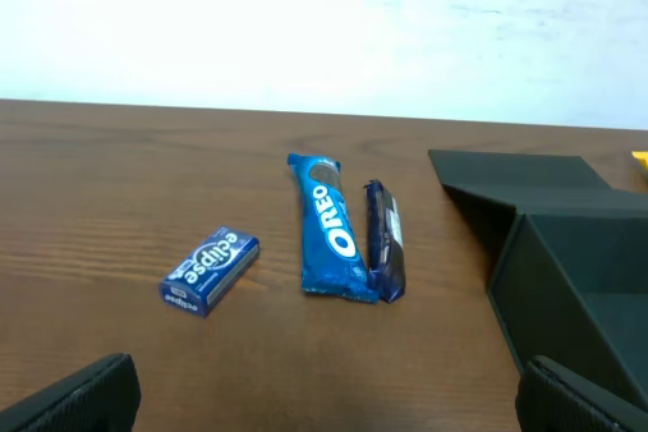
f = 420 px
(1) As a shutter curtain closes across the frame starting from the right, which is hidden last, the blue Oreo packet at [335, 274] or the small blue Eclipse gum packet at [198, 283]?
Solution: the small blue Eclipse gum packet
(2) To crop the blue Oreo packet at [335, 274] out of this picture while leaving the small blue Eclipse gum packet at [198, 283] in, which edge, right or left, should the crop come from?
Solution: right
